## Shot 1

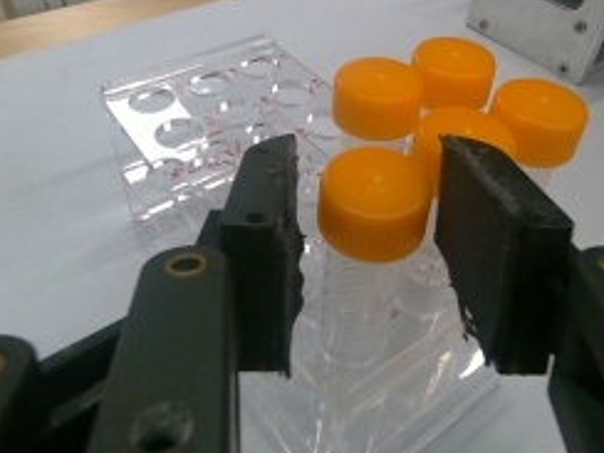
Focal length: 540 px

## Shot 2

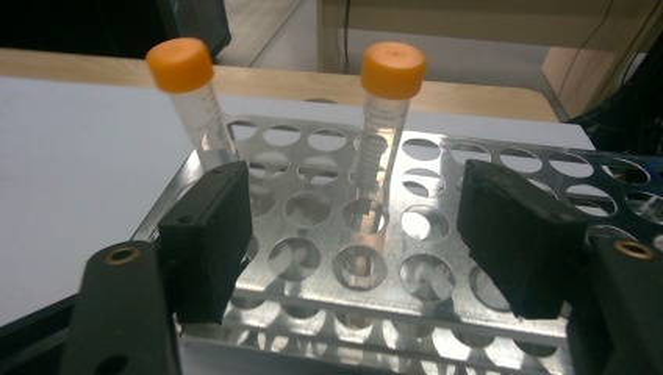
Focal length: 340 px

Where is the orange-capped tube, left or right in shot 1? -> right
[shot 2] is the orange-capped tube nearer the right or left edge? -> left
